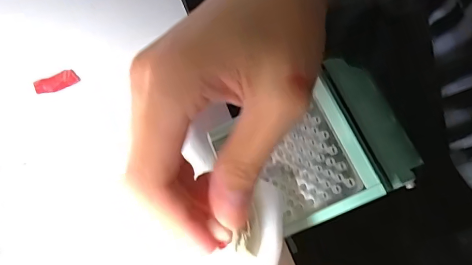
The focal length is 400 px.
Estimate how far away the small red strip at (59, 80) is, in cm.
27.9
